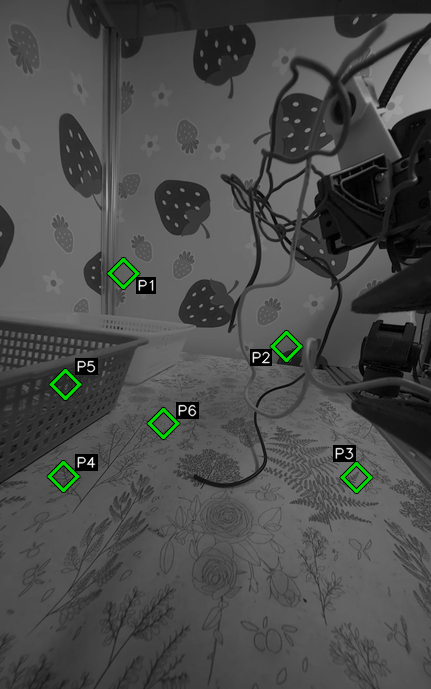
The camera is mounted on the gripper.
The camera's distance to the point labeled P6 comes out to 0.322 m.
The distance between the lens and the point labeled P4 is 0.215 m.
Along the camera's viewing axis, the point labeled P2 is 0.808 m out.
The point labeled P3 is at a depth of 0.255 m.
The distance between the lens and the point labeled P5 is 0.222 m.
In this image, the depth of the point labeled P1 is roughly 0.862 m.
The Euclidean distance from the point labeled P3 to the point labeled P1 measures 0.876 m.
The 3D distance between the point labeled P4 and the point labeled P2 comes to 0.690 m.
